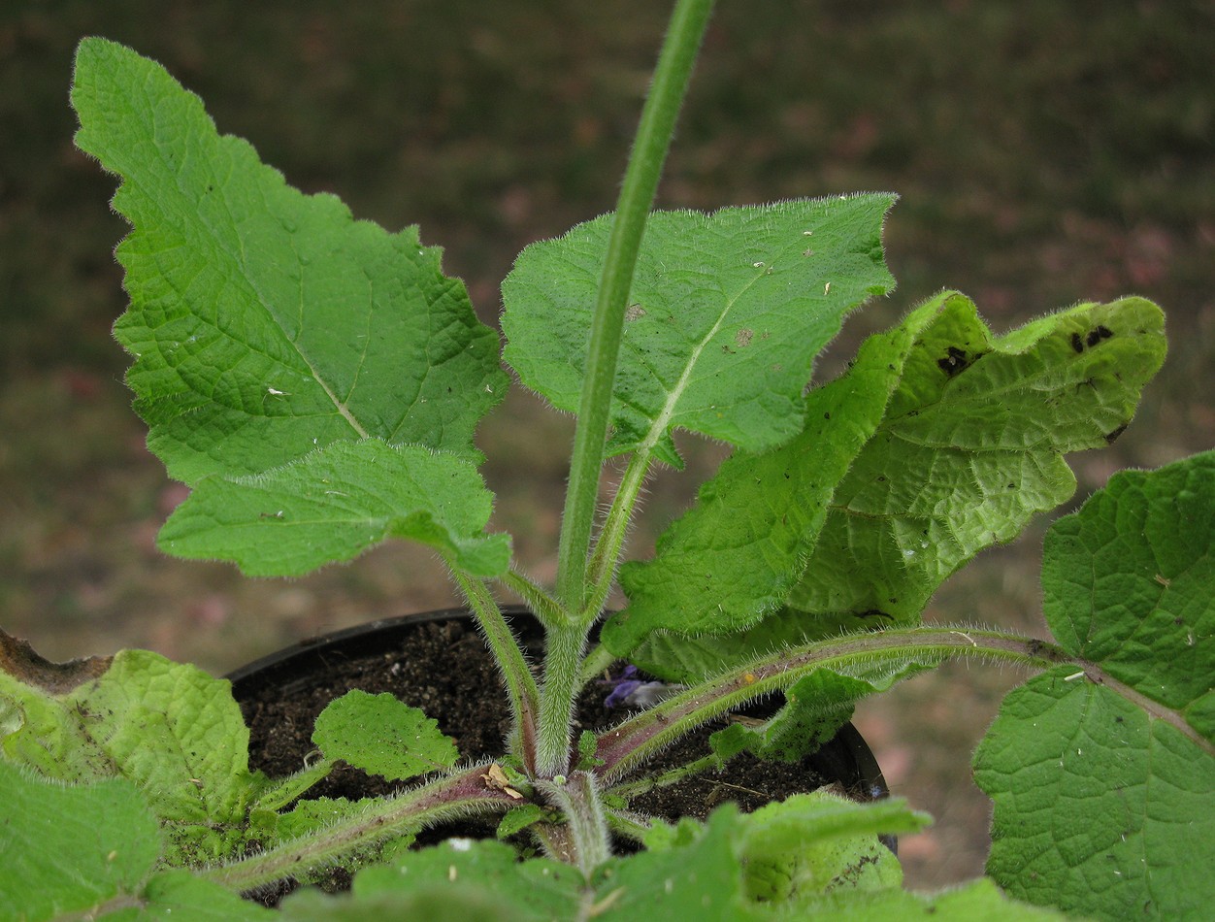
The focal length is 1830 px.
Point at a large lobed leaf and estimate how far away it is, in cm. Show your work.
Location: (896, 477)
Endpoints: (613, 651), (1158, 312)
Apparent size = sqrt((1158 - 613)**2 + (651 - 312)**2) = 642 px
Actual size ~ 17.0 cm
Distance from the camera = focal length * actual size / apparent size = 1830 * 17.0 / 642 = 48.5 cm
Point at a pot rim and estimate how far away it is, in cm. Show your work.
Location: (405, 624)
Endpoints: (230, 674), (876, 761)
Apparent size = sqrt((876 - 230)**2 + (761 - 674)**2) = 652 px
Actual size ~ 19.1 cm
Distance from the camera = focal length * actual size / apparent size = 1830 * 19.1 / 652 = 53.6 cm
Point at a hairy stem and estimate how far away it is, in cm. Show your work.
Location: (792, 671)
Endpoints: (599, 737), (1062, 649)
Apparent size = sqrt((1062 - 599)**2 + (737 - 649)**2) = 471 px
Actual size ~ 12.0 cm
Distance from the camera = focal length * actual size / apparent size = 1830 * 12.0 / 471 = 46.6 cm
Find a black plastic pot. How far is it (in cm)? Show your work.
Location: (466, 685)
Endpoints: (237, 671), (873, 758)
Apparent size = sqrt((873 - 237)**2 + (758 - 671)**2) = 642 px
Actual size ~ 18.7 cm
Distance from the camera = focal length * actual size / apparent size = 1830 * 18.7 / 642 = 53.3 cm
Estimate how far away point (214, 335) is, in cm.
49.9
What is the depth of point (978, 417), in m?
0.487
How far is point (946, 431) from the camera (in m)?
0.491
